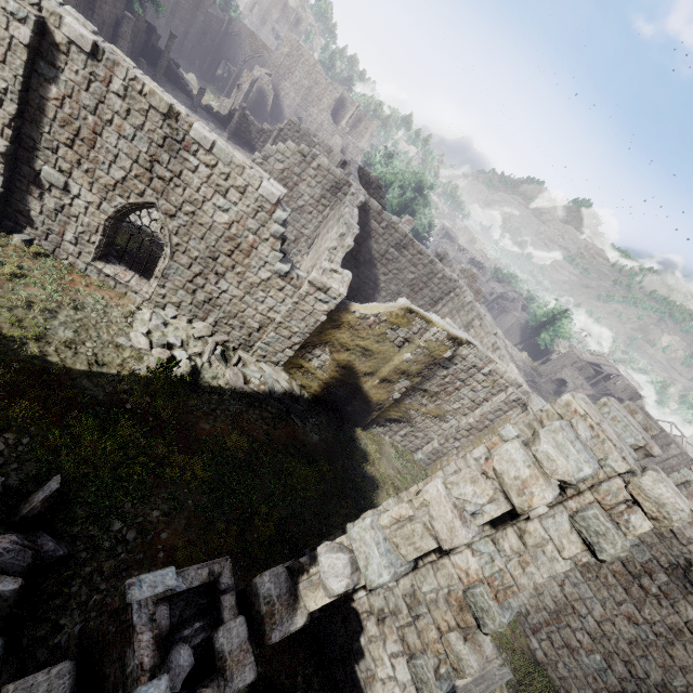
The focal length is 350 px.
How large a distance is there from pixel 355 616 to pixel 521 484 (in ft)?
19.7

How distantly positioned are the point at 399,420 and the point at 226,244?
10479 mm

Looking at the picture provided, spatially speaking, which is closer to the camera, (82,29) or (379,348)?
(82,29)

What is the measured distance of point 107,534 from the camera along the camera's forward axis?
736 cm

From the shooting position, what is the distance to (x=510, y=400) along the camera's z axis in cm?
1492

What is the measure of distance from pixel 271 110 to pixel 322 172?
53.4 meters

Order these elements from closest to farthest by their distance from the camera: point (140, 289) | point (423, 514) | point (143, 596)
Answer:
point (143, 596) < point (423, 514) < point (140, 289)

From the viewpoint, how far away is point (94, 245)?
37.5 ft

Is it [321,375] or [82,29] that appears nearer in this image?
[82,29]

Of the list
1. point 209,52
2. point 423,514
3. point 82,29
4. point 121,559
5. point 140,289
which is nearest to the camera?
point 423,514

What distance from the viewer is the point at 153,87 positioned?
8953mm

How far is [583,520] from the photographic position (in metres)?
5.40

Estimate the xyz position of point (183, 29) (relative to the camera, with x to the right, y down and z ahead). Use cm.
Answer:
(-2307, -4485, 4906)

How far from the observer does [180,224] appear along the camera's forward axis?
434 inches

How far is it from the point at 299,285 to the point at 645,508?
33.8 ft

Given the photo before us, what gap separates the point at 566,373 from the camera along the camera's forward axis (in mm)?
58844

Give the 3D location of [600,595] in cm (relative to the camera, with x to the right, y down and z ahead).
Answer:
(887, 868, 1210)

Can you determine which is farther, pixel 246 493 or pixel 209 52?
pixel 209 52

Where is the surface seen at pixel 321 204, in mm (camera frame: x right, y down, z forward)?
(-1450, -8116, 19750)

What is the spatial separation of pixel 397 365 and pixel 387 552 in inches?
378

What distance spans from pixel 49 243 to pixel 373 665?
15056 millimetres

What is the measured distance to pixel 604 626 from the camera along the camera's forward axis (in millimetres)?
11906

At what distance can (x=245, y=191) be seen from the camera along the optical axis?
10414 mm
